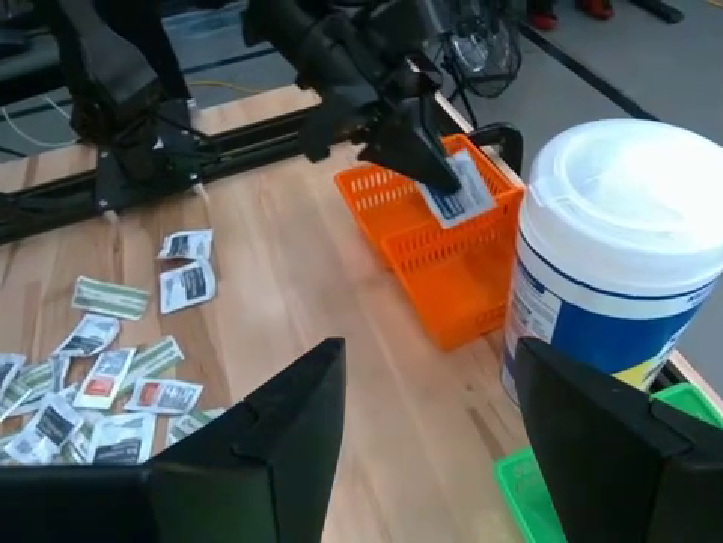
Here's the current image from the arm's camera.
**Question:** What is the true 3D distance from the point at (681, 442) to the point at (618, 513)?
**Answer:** 1.5 cm

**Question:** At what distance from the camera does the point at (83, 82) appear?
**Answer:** Roughly 49.2 cm.

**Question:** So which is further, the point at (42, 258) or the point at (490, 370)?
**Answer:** The point at (42, 258) is deeper.

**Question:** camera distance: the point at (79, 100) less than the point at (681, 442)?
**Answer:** no

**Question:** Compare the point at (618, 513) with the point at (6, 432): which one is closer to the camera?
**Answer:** The point at (618, 513) is closer.

